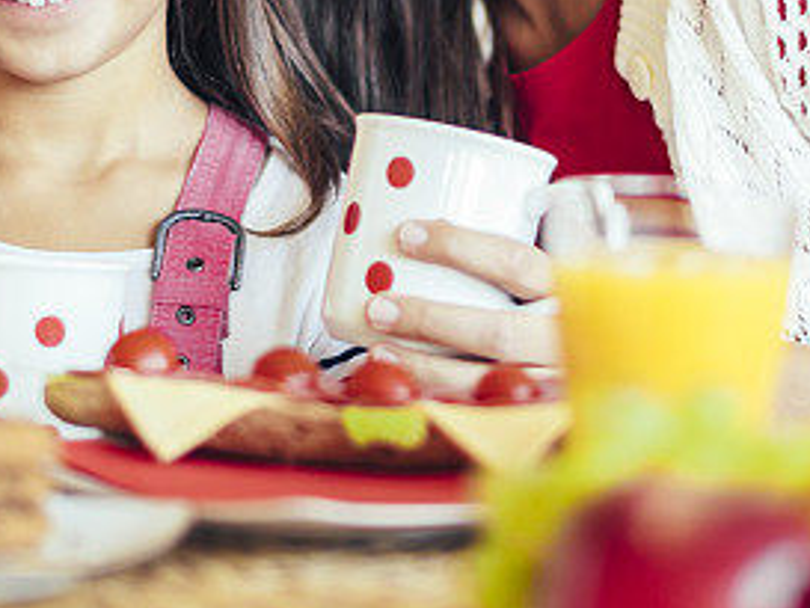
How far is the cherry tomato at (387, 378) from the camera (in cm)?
99.7
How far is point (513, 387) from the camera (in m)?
1.028
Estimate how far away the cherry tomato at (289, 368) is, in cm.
106.6
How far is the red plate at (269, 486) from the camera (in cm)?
92.6
